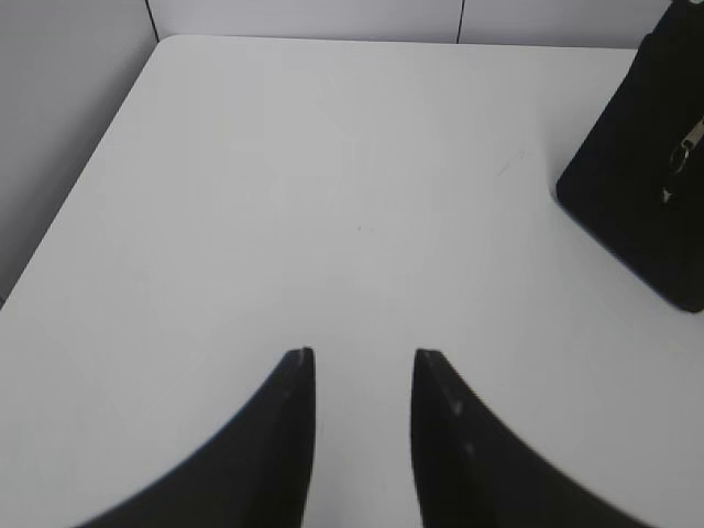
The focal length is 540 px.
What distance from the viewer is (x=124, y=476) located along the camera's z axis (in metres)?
0.339

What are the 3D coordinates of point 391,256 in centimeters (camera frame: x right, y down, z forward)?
(3.3, 0.9, 45.6)

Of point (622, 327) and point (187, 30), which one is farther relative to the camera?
point (187, 30)

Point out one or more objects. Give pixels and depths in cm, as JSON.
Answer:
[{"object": "black bag", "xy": [649, 165], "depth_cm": 40.3}]

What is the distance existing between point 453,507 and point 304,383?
35mm

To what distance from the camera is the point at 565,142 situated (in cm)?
55.0

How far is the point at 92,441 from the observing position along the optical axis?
35.5cm

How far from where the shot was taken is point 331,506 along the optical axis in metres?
0.326

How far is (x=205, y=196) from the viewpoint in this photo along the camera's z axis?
0.510m

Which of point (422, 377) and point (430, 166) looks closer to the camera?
point (422, 377)

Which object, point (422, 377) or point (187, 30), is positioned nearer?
point (422, 377)

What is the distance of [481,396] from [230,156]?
0.337 meters

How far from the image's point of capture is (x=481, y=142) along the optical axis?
0.553 metres

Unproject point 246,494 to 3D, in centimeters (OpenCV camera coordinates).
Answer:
(-1.3, 3.1, 6.7)

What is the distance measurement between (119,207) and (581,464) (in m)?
0.427

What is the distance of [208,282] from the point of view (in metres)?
0.441

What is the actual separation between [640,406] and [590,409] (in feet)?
0.111

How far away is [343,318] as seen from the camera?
0.415m
